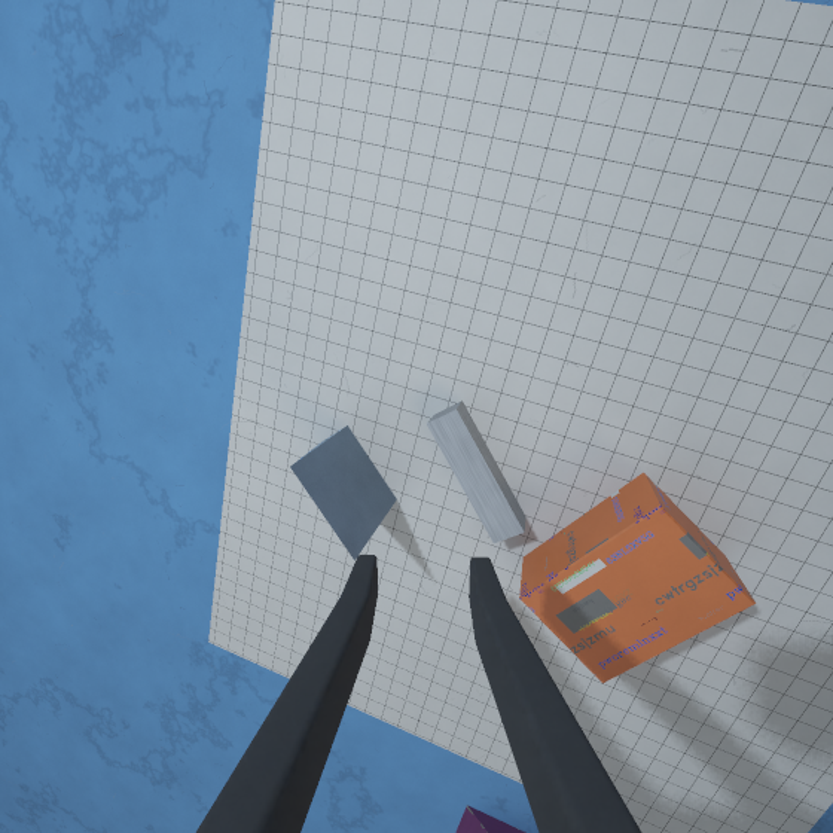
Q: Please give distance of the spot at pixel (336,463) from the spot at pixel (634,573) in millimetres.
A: 147 mm
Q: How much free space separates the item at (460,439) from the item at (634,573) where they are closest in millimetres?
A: 17 mm
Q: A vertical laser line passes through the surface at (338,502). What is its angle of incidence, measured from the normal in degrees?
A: 90 deg
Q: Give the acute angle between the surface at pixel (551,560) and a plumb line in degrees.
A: 0 deg
